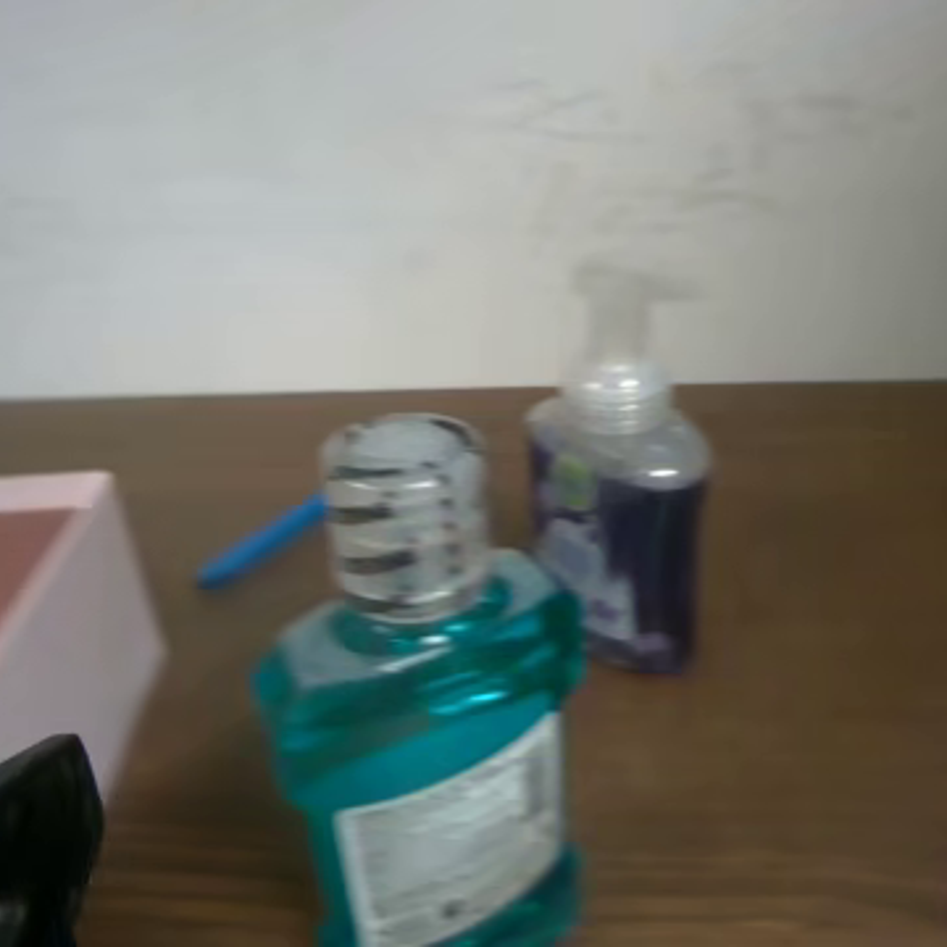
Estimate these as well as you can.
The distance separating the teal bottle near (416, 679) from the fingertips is 81 mm.
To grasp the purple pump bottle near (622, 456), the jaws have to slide right.
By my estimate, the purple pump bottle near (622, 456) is 316 mm from the camera.
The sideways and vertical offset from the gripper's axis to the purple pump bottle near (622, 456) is 41 mm to the right and 55 mm down.
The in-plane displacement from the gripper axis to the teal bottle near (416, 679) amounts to 18 mm to the left and 39 mm down.
